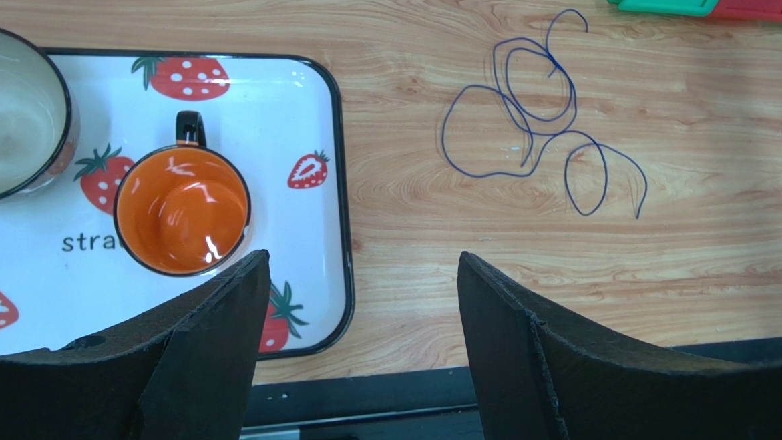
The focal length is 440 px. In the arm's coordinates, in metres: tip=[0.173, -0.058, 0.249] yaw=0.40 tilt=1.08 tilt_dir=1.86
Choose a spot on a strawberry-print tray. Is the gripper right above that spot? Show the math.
Strawberry-print tray: at (41, 280)
Spot straight below the gripper: (309, 282)
Gap right in the image ≈ -0.211 m
Gap up in the image ≈ -0.001 m
Image right, in the arm's axes = (cos(yaw), sin(yaw)) = (cos(0.40), sin(0.40)) = (0.921, 0.389)
Image up, in the arm's axes = (-sin(yaw), cos(yaw)) = (-0.389, 0.921)
Move = gap right * image right + gap up * image up = -0.211 * (0.921, 0.389) + (-0.001) * (-0.389, 0.921) = (-0.194, -0.083) m
New position = tip + move = (0.173, -0.058) + (-0.194, -0.083) = (-0.021, -0.141) m
Distance to move = sqrt((-0.194)^2 + (-0.083)^2) = 0.211 m
Lined up (within 0.02 m)? 0.211 >= 0.02, so no
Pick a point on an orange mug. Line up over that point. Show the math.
Orange mug: at (183, 193)
Spot straight below the gripper: (309, 282)
Gap right in the image ≈ -0.109 m
Gap up in the image ≈ 0.072 m
Image right, in the arm's axes = (cos(yaw), sin(yaw)) = (cos(0.40), sin(0.40)) = (0.921, 0.389)
Image up, in the arm's axes = (-sin(yaw), cos(yaw)) = (-0.389, 0.921)
Move = gap right * image right + gap up * image up = -0.109 * (0.921, 0.389) + 0.072 * (-0.389, 0.921) = (-0.128, 0.024) m
New position = tip + move = (0.173, -0.058) + (-0.128, 0.024) = (0.045, -0.034) m
Distance to move = sqrt((-0.128)^2 + 0.024^2) = 0.130 m
Lined up to begin with (within 0.02 m)? 0.130 >= 0.02, so no
